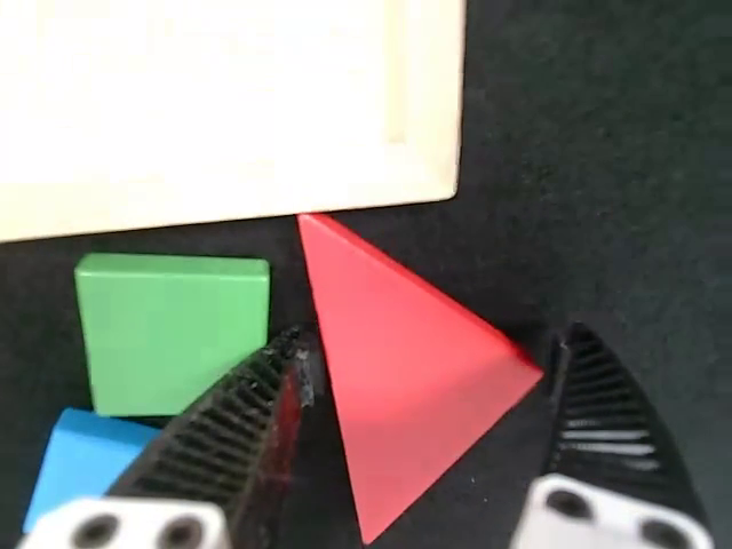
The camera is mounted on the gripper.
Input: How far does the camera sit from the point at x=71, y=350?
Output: 117 mm
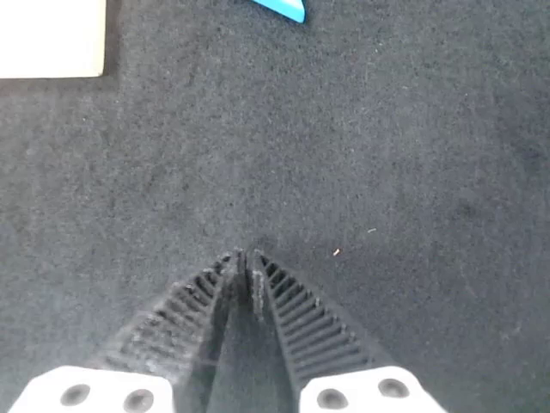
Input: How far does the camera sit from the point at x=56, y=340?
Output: 134 mm
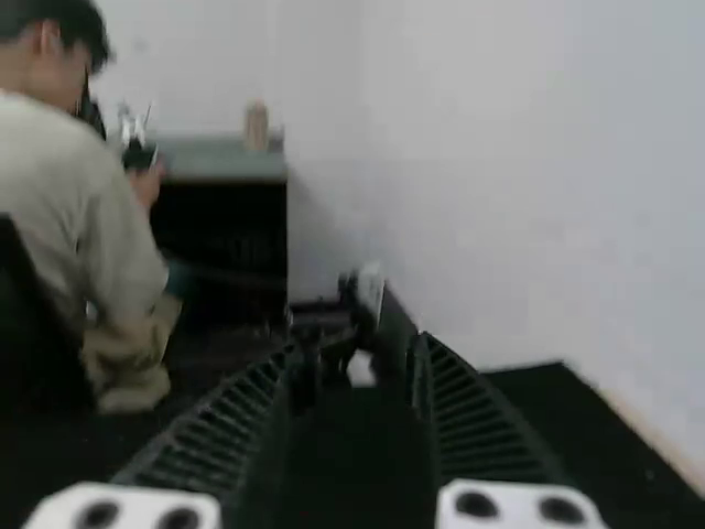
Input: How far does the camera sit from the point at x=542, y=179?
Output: 868 mm
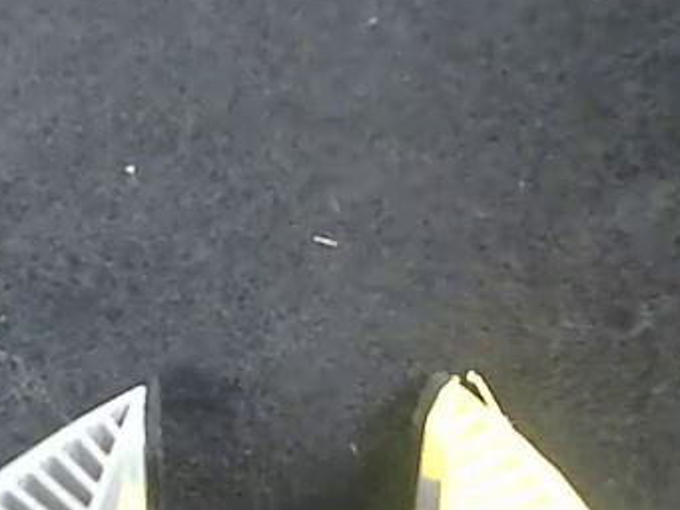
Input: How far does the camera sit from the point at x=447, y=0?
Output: 116 mm
